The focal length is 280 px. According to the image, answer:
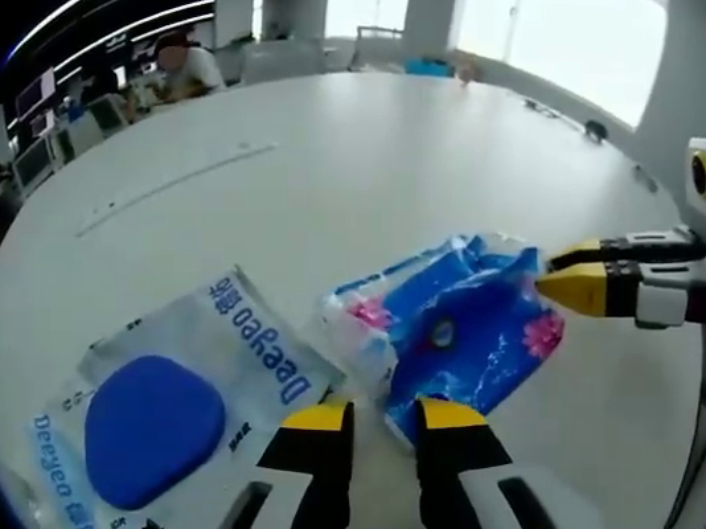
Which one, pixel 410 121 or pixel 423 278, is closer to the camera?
pixel 423 278

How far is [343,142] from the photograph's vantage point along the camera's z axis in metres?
0.344

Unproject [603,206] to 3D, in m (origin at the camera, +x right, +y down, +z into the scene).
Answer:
(0.395, -0.102, 0.308)

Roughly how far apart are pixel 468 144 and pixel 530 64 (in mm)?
2074

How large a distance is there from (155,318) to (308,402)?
0.110 m

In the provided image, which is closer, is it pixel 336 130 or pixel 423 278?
pixel 423 278

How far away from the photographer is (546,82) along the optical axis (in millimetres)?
1378

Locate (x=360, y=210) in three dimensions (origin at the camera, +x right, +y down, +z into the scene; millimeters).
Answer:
(6, -46, 237)

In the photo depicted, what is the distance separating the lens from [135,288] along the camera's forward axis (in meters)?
0.172

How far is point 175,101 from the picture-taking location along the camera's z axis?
1.363m

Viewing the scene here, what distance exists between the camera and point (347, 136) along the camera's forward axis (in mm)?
359

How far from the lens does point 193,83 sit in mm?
1365

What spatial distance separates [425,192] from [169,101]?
1991 mm

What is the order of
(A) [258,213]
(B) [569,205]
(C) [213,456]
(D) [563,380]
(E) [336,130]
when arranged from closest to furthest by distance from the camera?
1. (C) [213,456]
2. (D) [563,380]
3. (A) [258,213]
4. (B) [569,205]
5. (E) [336,130]

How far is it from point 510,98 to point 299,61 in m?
1.039

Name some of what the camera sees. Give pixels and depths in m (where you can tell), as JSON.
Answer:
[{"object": "clear Deeyeo wipes pack", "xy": [177, 406]}, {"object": "blue oval lid", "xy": [151, 429]}, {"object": "white table", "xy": [362, 168], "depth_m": 0.292}, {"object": "blue flowered tissue pack", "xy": [462, 327], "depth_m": 0.143}, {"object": "thin strip", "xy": [177, 184], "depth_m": 0.276}]

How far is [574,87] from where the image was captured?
1224mm

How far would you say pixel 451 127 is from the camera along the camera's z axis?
434 mm
